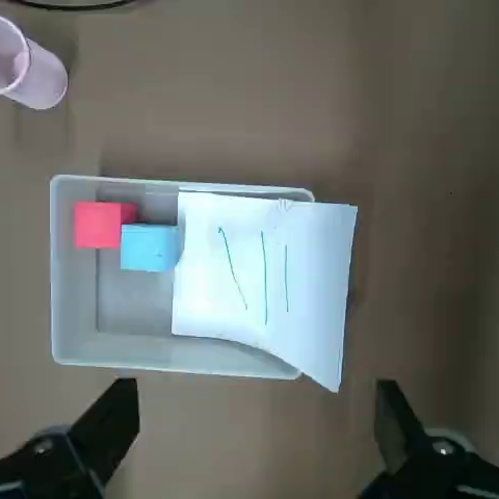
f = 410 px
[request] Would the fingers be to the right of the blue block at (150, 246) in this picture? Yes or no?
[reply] Yes
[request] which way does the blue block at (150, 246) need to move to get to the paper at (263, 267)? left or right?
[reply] Right
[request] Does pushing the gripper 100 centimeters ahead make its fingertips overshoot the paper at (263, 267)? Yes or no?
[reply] Yes
